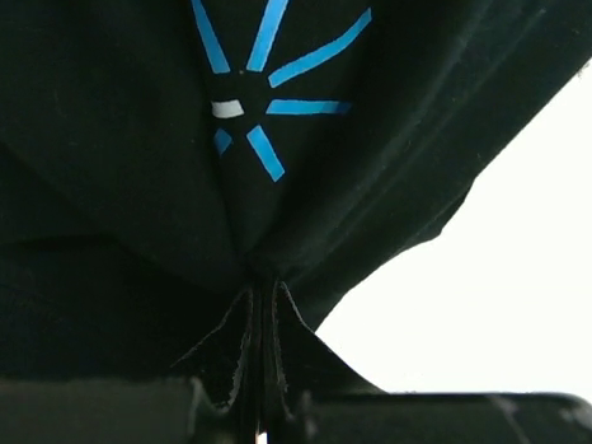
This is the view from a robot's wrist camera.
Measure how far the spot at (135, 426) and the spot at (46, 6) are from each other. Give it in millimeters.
About 114 millimeters.
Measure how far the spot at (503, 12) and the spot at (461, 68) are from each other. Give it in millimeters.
About 17 millimeters.
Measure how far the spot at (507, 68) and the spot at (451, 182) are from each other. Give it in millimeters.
About 36 millimeters.
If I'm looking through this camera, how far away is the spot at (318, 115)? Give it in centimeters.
It's roughly 13.7 centimeters from the lens.
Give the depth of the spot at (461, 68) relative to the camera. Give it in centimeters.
Maybe 13.9 centimeters.
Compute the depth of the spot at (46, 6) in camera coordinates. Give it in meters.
Roughly 0.113 meters from the viewpoint.
